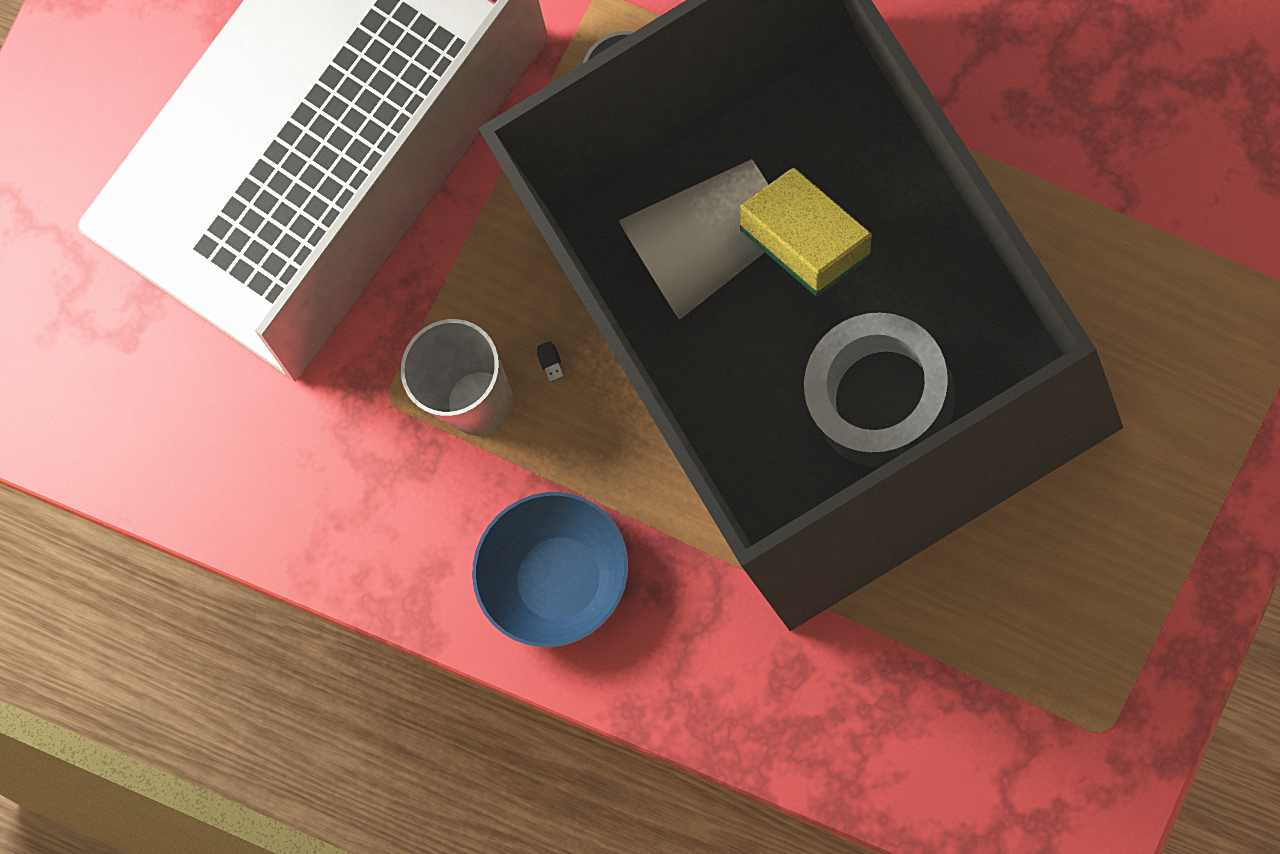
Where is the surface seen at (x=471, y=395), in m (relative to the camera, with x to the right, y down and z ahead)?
(-0.133, -0.025, 3.558)

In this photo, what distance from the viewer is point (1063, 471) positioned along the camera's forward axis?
345.4cm

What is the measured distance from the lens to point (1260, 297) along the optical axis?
3459 mm

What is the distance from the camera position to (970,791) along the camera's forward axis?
3405mm

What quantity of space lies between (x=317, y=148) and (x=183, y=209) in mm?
120

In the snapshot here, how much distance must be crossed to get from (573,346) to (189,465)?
32.3 cm

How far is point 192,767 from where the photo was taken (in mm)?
4362

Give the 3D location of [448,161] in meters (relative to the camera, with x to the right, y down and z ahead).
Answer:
(-0.152, -0.211, 3.577)

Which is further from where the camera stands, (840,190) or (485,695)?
(485,695)

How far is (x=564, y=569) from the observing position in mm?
3507

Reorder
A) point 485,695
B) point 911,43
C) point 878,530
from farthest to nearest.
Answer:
1. point 485,695
2. point 911,43
3. point 878,530

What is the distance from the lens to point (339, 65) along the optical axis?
11.958 feet

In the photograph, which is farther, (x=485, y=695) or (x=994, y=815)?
(x=485, y=695)

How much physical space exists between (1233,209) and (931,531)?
1.140 feet

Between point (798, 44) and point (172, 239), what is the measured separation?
533mm

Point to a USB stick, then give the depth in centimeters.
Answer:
[550, 361], 354.8 centimeters

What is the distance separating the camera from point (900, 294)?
3.513m

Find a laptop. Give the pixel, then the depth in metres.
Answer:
(305,154), 3.630 metres

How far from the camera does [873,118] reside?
139.94 inches
